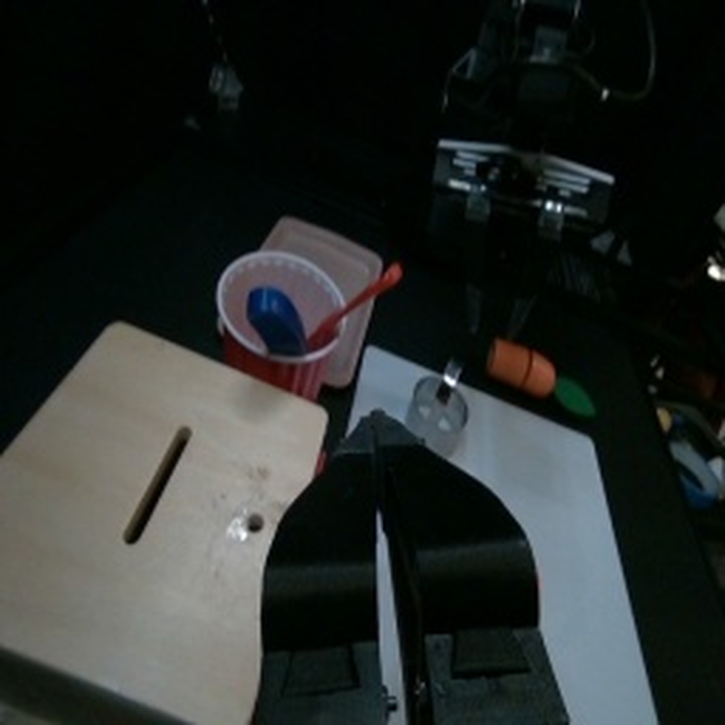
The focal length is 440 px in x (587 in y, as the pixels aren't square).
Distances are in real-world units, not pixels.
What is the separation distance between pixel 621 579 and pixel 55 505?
17.02 inches

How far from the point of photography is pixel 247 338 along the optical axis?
33.8 cm

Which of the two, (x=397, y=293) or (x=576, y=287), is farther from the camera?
(x=576, y=287)

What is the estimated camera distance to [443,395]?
1.313ft

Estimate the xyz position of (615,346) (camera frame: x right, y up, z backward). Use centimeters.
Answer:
(37.0, 1.8, -64.1)

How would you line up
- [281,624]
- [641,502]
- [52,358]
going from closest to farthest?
1. [281,624]
2. [52,358]
3. [641,502]

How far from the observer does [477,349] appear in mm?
546

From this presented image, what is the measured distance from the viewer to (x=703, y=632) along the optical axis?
383 millimetres

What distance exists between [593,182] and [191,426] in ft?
1.07

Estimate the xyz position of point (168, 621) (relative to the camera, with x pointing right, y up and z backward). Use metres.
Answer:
(-0.083, -0.083, -0.188)

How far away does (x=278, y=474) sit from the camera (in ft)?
0.80

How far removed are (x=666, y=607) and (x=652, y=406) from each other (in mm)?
247

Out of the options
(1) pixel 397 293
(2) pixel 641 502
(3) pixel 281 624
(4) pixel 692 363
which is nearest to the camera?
(3) pixel 281 624

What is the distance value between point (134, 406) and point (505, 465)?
338mm

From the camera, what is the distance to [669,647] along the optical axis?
0.36m

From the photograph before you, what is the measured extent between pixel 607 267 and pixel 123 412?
2.561 feet

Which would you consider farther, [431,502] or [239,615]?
[239,615]

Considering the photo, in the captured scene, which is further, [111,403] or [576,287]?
[576,287]

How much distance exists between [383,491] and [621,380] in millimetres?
585

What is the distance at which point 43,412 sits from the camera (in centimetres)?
22.8

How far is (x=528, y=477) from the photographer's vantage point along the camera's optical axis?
17.29 inches

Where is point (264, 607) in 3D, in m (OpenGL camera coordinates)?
(-0.016, -0.029, -0.071)

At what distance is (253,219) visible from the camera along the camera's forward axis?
23.91 inches
